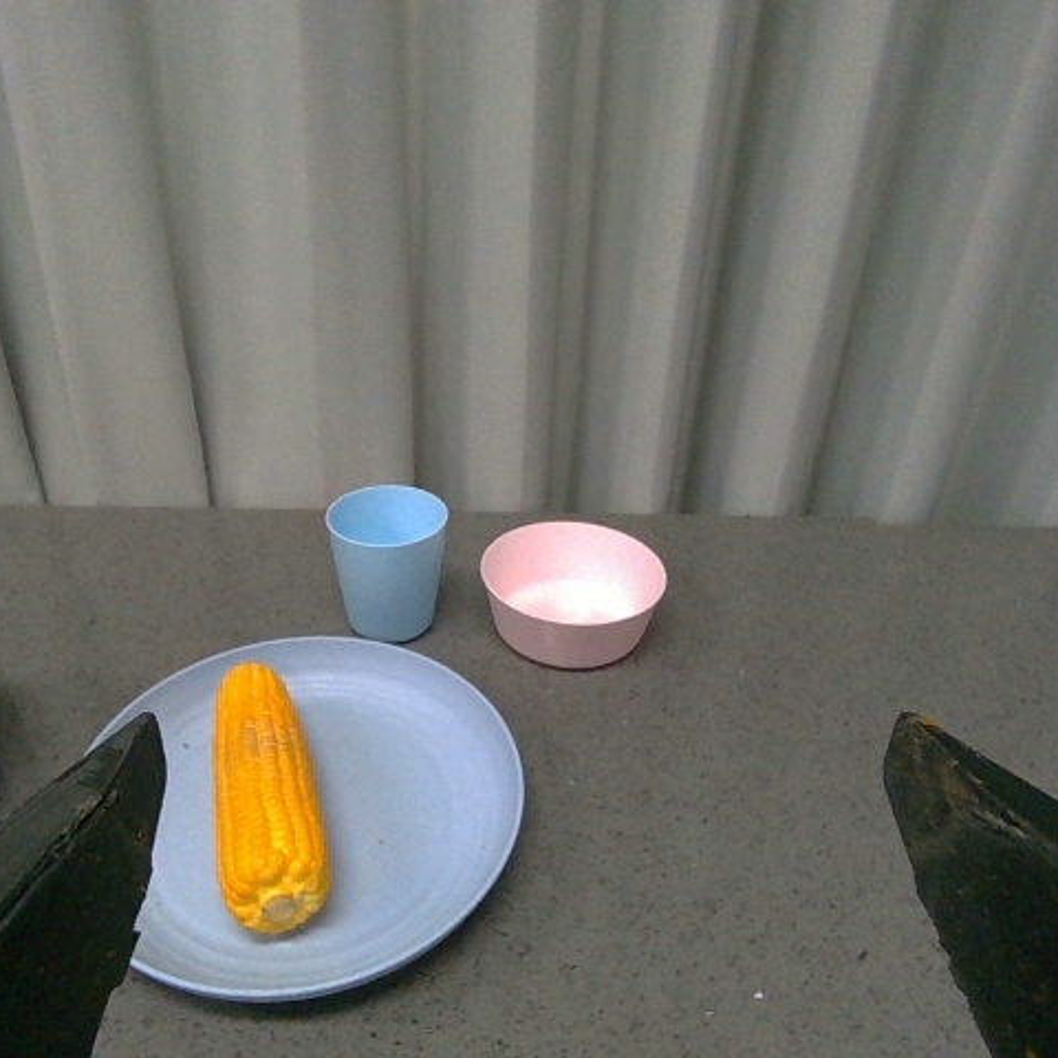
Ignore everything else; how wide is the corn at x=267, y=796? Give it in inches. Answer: 1.9 inches
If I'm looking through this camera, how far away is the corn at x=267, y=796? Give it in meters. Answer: 0.395 meters
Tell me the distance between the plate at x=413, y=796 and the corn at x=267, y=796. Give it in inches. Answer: 3.5 inches
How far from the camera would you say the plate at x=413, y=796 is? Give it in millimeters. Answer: 454 millimeters
